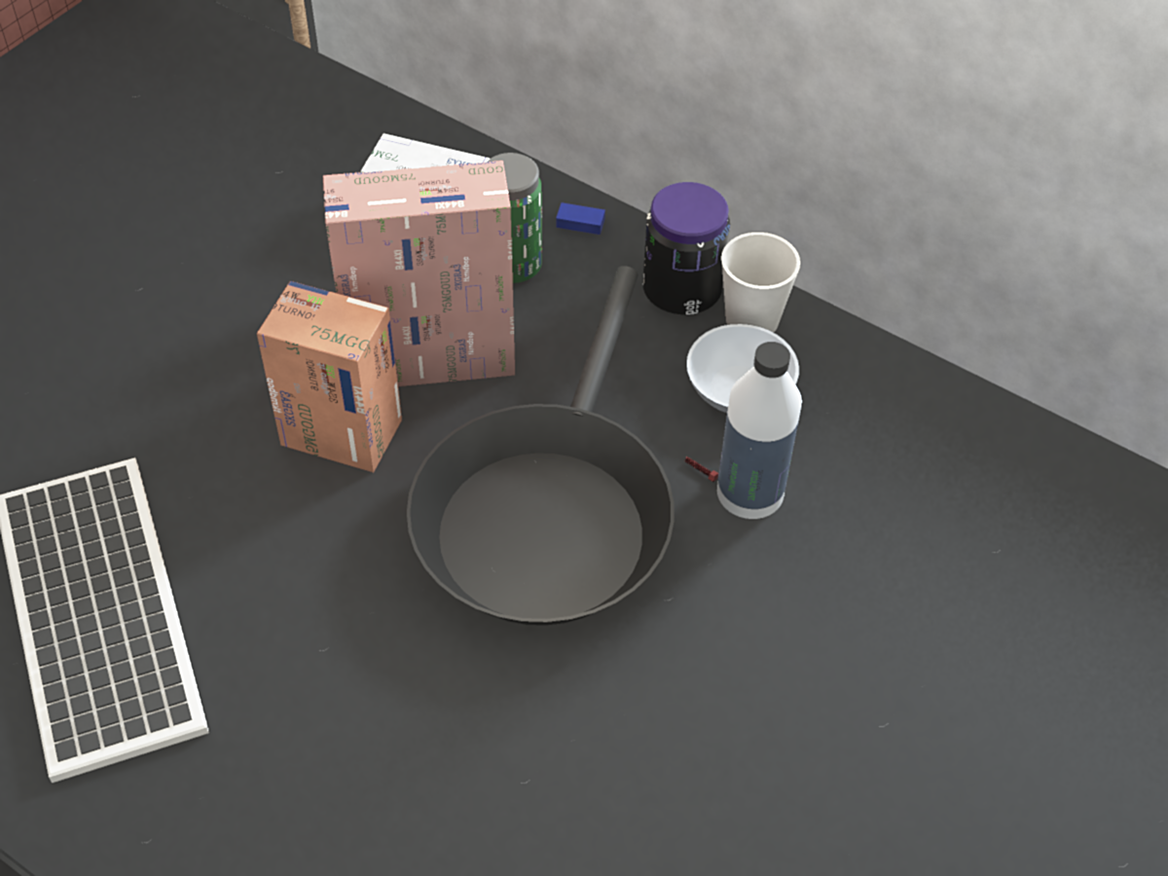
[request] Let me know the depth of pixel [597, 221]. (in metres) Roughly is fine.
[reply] around 1.7m
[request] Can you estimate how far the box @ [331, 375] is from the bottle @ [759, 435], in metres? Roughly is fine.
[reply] around 0.4m
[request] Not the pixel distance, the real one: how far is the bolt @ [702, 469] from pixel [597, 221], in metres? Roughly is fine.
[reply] around 0.3m
